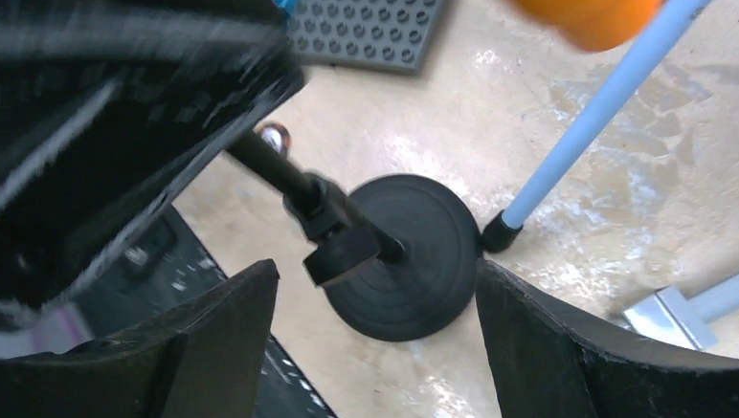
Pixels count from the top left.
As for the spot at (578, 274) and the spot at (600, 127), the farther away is the spot at (578, 274).
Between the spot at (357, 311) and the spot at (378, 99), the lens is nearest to the spot at (357, 311).
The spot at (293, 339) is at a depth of thirty centimetres.
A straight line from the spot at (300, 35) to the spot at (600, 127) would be twenty-five centimetres long.
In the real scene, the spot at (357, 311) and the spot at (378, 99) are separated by sixteen centimetres, point to point.
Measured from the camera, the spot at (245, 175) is thirty-six centimetres away.
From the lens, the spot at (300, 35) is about thirty-five centimetres away.
